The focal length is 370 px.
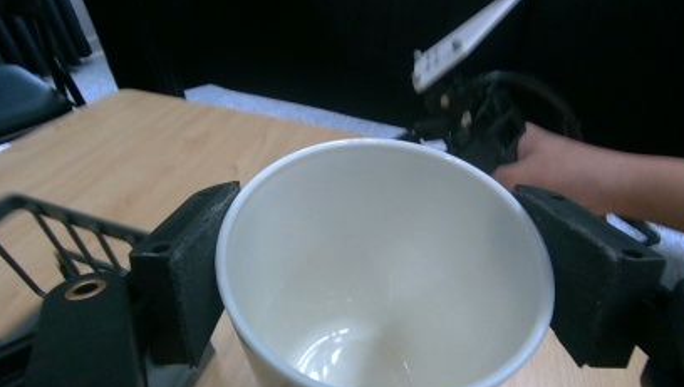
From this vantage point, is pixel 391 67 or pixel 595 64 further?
pixel 391 67

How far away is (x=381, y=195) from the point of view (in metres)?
0.121

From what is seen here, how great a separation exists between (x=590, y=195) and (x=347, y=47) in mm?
940

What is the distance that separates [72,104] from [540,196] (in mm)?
1051

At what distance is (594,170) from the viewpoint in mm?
257

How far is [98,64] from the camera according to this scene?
1.917 meters

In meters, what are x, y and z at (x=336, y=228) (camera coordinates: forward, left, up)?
(0.125, 0.002, -0.012)

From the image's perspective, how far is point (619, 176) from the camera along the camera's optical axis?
0.832 feet

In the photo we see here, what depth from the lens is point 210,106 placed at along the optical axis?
45.9cm

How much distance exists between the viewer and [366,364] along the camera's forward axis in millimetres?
135

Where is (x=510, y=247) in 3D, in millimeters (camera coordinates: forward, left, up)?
(91, -42, -13)

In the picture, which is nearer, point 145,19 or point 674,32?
point 674,32

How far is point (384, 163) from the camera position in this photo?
0.373 ft

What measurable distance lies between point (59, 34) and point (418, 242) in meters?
2.326

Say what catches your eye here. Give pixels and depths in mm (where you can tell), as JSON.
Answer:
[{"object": "white cup", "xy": [384, 262], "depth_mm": 134}, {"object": "basket", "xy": [36, 237]}]

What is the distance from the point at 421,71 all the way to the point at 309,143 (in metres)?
0.170

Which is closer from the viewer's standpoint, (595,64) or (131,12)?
(595,64)

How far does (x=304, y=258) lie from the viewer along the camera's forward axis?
12.2cm
